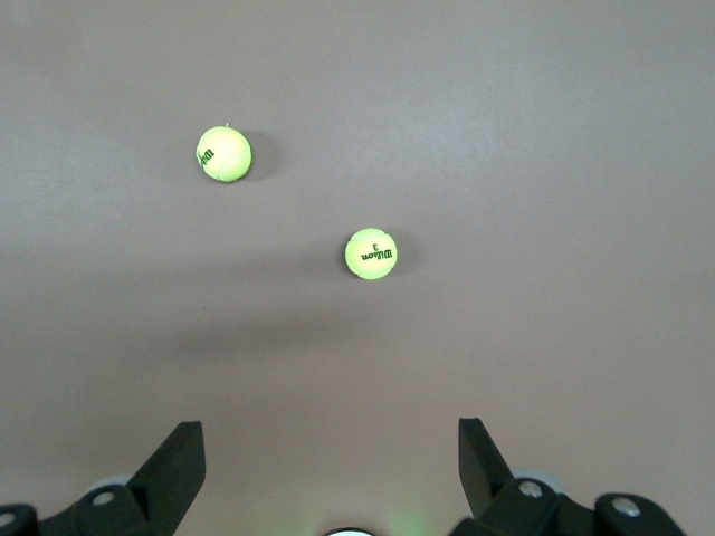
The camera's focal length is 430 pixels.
Prompt: Tell me how far into the scene pixel <56, 210> sits, measured from the camera. In mm, please. Leave out the unit.
Response: 606

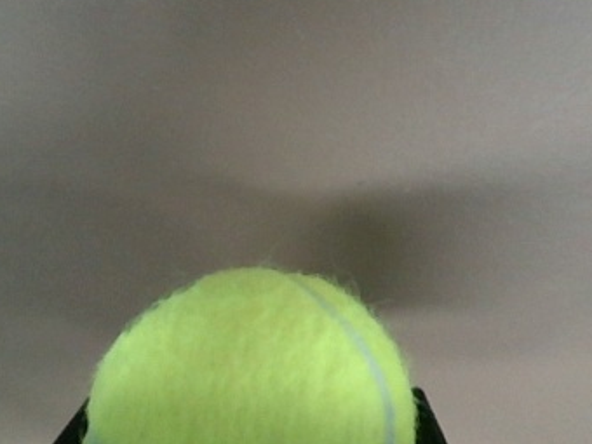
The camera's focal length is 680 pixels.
Prompt: Tell me how far into the scene pixel <383, 110> sits, measured from the camera. In mm, please. Leave out the unit.
Response: 156

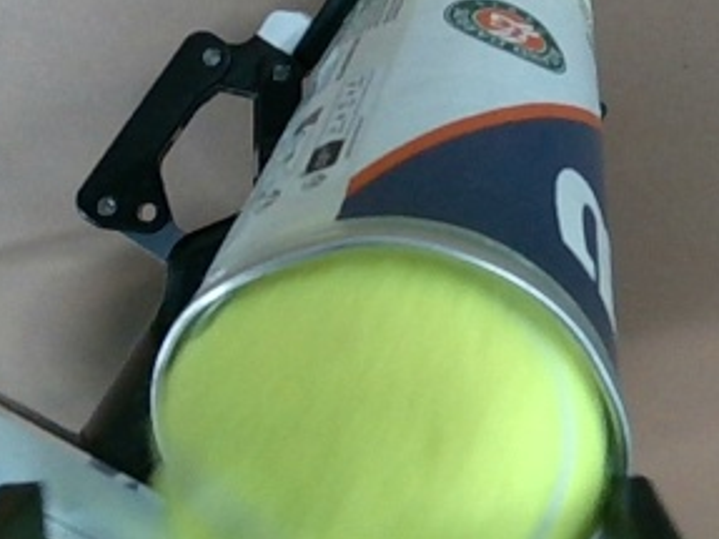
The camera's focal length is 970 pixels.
Prompt: Tell me how far into the scene pixel <539, 507> sits, measured from the camera. In mm, please. Leave out the unit.
Response: 142

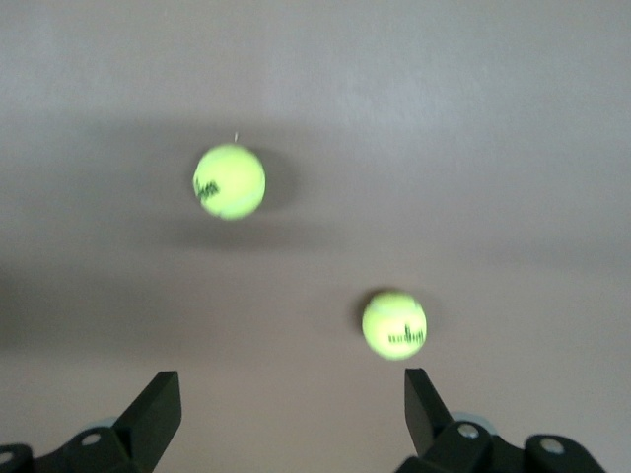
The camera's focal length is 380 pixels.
Prompt: Tell me how far into the scene pixel <19, 440> sits, measured from the camera. In mm, please. Leave out the unit.
Response: 494

